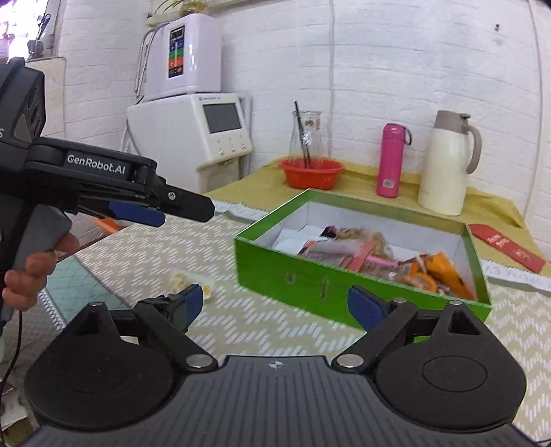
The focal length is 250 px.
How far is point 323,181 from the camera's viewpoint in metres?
0.648

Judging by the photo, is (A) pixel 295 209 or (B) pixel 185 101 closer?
(A) pixel 295 209

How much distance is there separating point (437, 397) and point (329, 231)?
0.324 meters

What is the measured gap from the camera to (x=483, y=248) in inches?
15.15

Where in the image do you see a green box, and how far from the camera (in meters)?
(286, 275), 0.260 meters

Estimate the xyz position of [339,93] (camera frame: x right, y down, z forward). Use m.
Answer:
(0.188, -0.389, 0.680)

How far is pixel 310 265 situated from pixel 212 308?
12.3cm

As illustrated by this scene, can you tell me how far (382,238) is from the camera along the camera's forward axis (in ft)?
1.000

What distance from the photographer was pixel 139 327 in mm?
71

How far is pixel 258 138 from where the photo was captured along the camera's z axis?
0.869 metres

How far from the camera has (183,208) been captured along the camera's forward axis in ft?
0.526

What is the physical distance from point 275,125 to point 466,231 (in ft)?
2.239

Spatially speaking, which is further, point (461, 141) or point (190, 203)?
point (461, 141)

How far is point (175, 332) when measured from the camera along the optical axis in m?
0.067

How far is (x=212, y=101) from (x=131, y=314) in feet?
2.517

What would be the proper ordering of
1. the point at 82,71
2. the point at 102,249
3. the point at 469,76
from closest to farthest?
the point at 102,249 → the point at 469,76 → the point at 82,71

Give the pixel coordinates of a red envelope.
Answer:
(506, 246)

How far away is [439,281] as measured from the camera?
234 millimetres

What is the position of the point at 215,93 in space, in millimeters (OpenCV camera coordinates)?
(-193, -414, 726)
